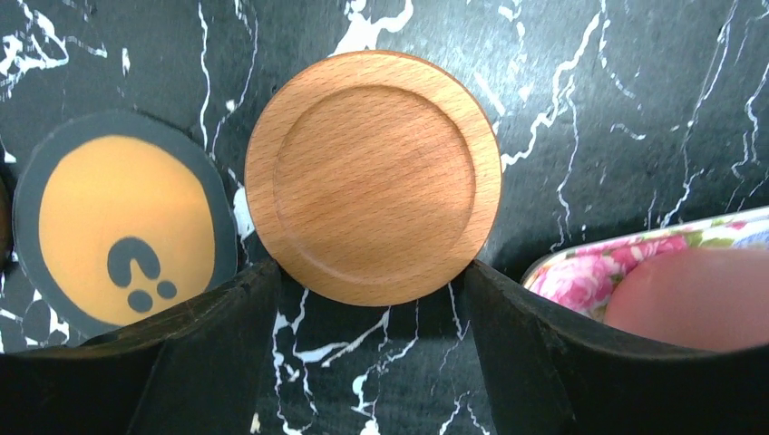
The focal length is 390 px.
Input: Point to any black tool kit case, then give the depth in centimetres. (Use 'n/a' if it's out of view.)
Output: n/a
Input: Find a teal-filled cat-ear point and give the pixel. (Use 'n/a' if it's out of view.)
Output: n/a
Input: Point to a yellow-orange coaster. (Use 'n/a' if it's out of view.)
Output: <124, 234>
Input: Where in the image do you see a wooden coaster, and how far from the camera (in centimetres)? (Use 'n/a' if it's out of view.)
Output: <374, 177>, 13 centimeters
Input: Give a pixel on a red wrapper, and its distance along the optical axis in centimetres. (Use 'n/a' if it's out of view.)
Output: n/a
